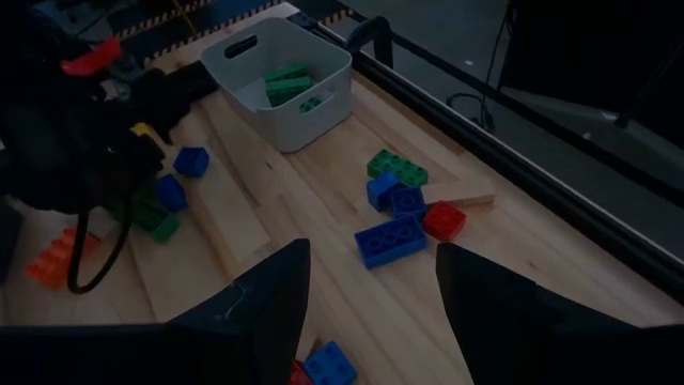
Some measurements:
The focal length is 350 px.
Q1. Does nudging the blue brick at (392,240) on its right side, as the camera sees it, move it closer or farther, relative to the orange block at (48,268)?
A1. closer

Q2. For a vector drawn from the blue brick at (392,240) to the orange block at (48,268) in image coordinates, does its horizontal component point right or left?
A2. left

